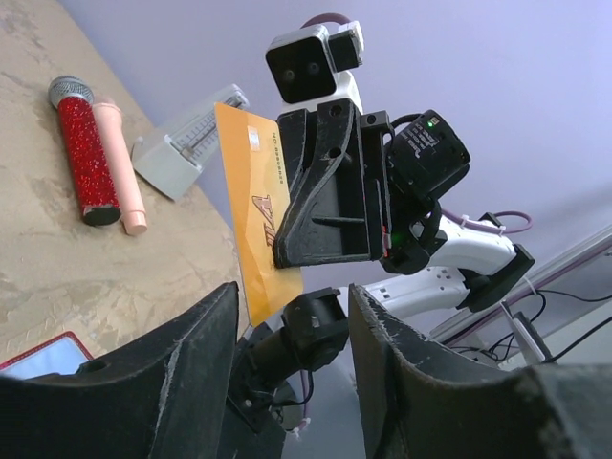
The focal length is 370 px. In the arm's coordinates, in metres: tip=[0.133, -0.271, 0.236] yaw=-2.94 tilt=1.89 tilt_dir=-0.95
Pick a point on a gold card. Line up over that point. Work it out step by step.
Gold card: pixel (250, 138)
Spot straight below the gripper: (269, 310)
Offset right in the image ~ -0.056 m
Offset up in the image ~ 0.028 m
Image right, in the arm's axes = (cos(yaw), sin(yaw)) = (cos(-2.94), sin(-2.94)) = (-0.980, -0.200)
Image up, in the arm's axes = (-sin(yaw), cos(yaw)) = (0.200, -0.980)
Move = offset right * image right + offset up * image up = -0.056 * (-0.980, -0.200) + 0.028 * (0.200, -0.980) = (0.060, -0.016) m
Goal = tip + move = (0.133, -0.271) + (0.060, -0.016) = (0.193, -0.287) m
Length of the move = sqrt(0.060**2 + (-0.016)**2) = 0.062 m
Lined up already (within 0.02 m)? 0.062 >= 0.02, so no
